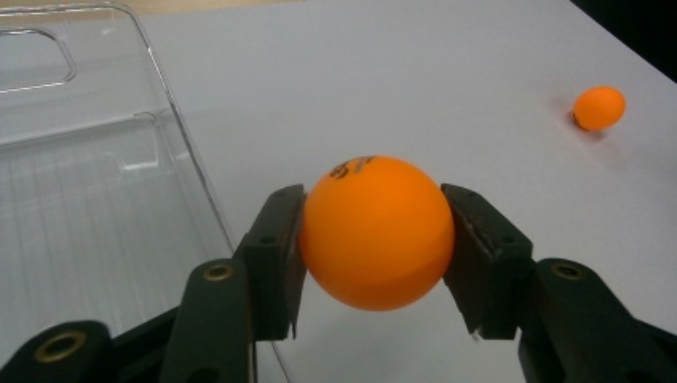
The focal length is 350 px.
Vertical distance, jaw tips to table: 101 mm
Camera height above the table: 197 mm
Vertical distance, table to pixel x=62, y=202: 0 mm
